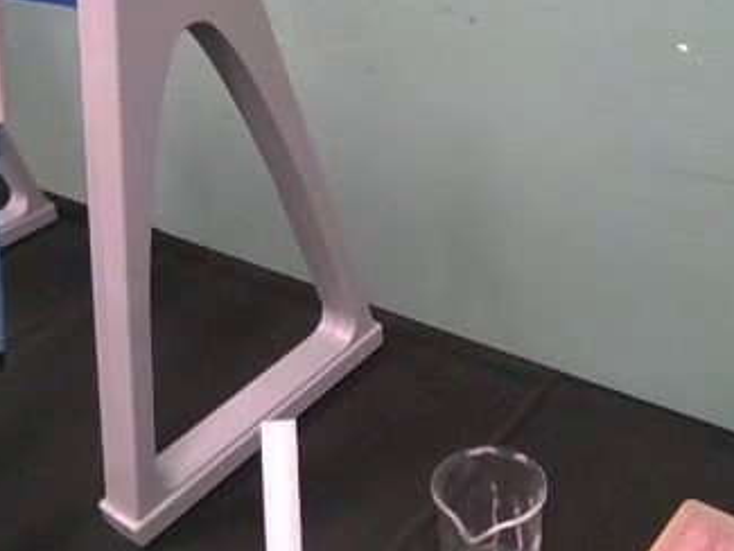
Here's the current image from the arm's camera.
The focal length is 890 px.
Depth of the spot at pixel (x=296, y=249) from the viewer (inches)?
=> 36.2
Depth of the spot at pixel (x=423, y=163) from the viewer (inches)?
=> 30.3
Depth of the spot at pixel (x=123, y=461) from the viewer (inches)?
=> 13.6
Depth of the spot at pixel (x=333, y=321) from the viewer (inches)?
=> 17.5
